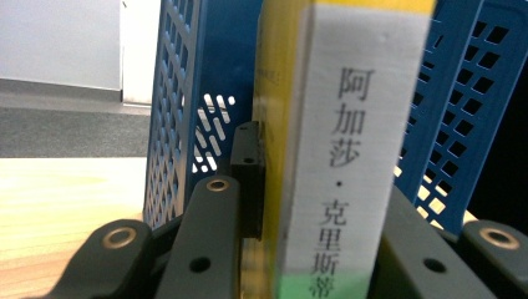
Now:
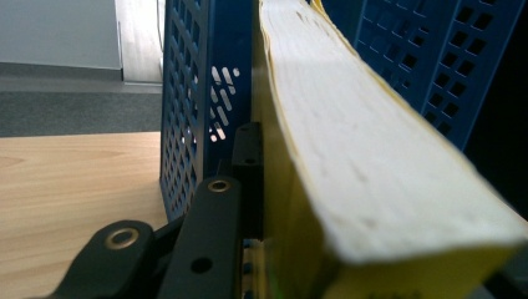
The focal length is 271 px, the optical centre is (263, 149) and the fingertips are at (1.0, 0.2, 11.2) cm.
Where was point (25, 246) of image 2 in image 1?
out of view
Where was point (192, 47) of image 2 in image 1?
[180, 73]
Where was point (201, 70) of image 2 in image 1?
[186, 98]
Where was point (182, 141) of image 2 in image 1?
[165, 175]
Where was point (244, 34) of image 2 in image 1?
[243, 60]
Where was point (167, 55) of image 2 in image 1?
[157, 80]
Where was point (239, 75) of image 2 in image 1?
[234, 103]
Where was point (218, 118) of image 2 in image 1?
[210, 148]
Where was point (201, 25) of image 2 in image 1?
[189, 49]
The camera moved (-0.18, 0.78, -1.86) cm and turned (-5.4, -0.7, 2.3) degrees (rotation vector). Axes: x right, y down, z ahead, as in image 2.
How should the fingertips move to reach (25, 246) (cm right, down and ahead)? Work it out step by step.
In image 1: out of view, so can't triangulate
Estimated depth ≈ 21.7 cm
Right of the camera ≈ -19.3 cm
Down from the camera ≈ 7.8 cm
From the fingertips = (right, down, depth) - fingertips = (-19.3, 7.8, 21.7) - (1.0, 0.2, 11.2) = (-20.3, 7.6, 10.5) cm
Between the fingers? no
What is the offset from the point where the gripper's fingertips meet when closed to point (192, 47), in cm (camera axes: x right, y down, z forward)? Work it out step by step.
In image 1: (180, 73)
Lens distortion: small
Corrected for the turn = (180, 73) rotated by (5.4, 0.7, -2.3) degrees = (178, 48)
Disparity in x = 178 - 192 = -14 px
Pixels from centre = 178 - 263 = -85 px
Depth = (focal length * move right - pixels from centre * move ahead) / disparity = (271 * (-0.18) - (-85) * (-1.86)) / (-14) = (-48.78 - 158.1) / (-14) = -206.88 / (-14) = 14.8 cm
Right of the camera = (x - centre x) * depth / focal length = (192 - 263) * 14.8 / 271 = -3.9 cm
Down from the camera = (y - centre y) * depth / focal length = (47 - 149) * 14.8 / 271 = -5.6 cm
From the fingertips = (right, down, depth) - fingertips = (-3.9, -5.6, 14.8) - (1.0, 0.2, 11.2) = (-4.9, -5.8, 3.6) cm
Between the fingers? no
